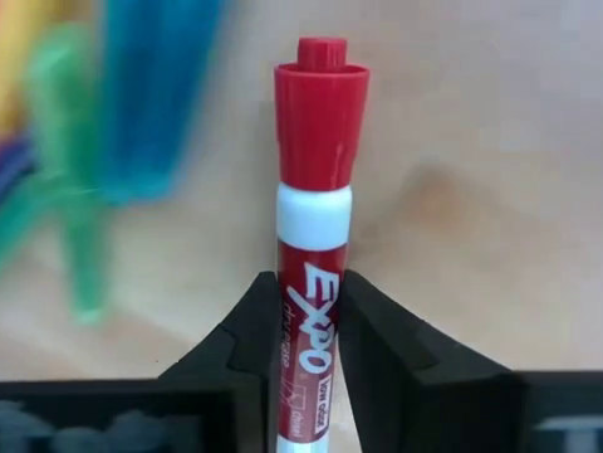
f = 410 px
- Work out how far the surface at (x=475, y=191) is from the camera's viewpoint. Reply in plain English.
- The surface at (x=475, y=191) appears at a camera distance of 0.092 metres.
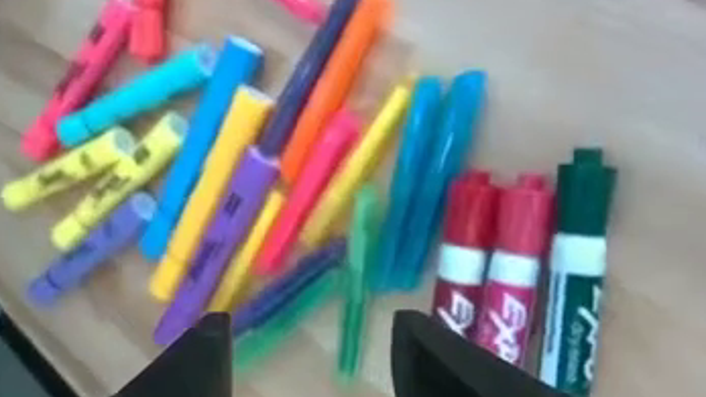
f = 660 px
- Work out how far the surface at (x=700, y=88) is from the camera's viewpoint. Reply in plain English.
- The surface at (x=700, y=88) appears at a camera distance of 0.223 metres.
